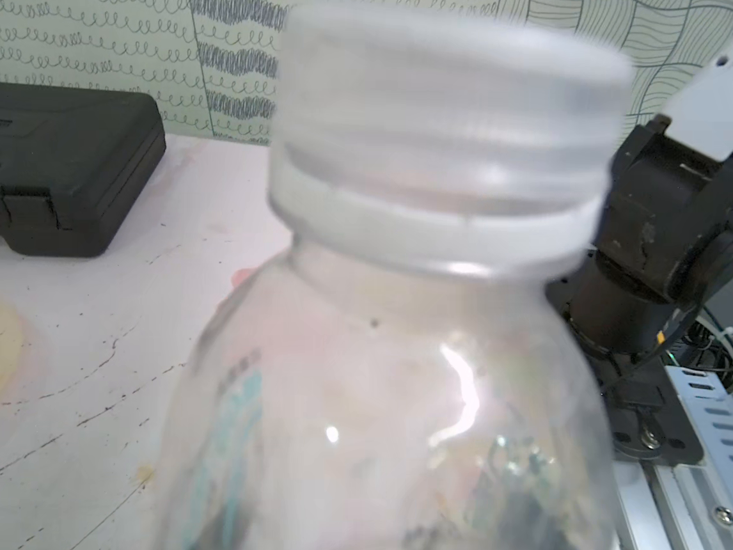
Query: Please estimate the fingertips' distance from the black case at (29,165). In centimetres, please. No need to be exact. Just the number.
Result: 39
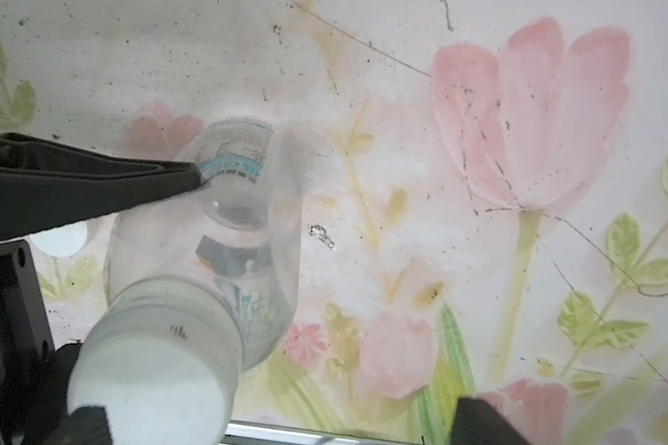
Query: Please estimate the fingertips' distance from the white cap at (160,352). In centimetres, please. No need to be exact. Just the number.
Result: 3
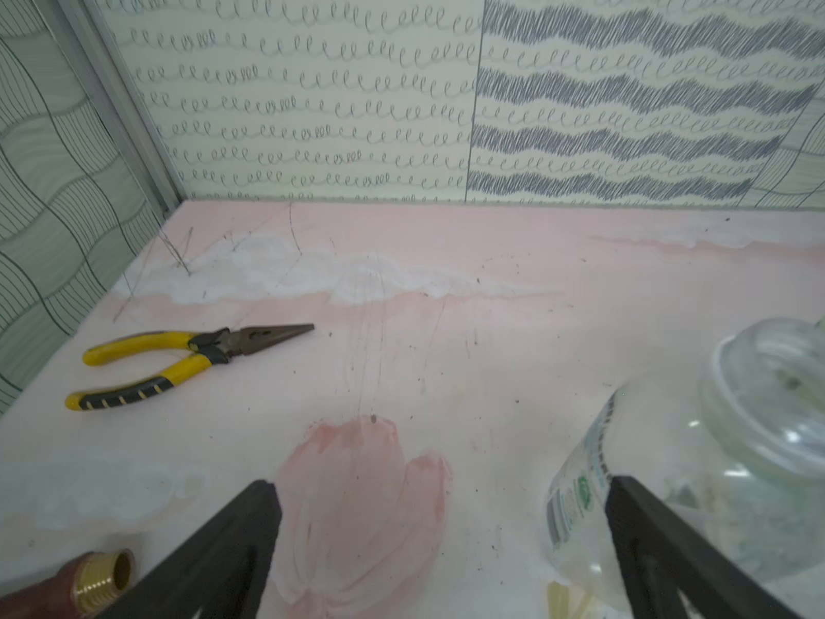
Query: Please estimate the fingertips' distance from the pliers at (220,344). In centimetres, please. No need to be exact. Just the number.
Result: 25
